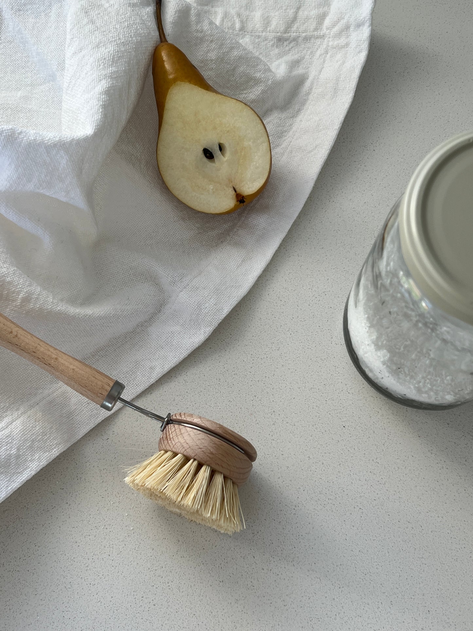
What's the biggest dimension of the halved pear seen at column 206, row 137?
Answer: 13.2 centimetres
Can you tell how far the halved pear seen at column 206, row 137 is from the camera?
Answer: 47.9 centimetres
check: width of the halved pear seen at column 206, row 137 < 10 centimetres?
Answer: Yes
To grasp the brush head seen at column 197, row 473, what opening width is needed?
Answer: 5.1 centimetres
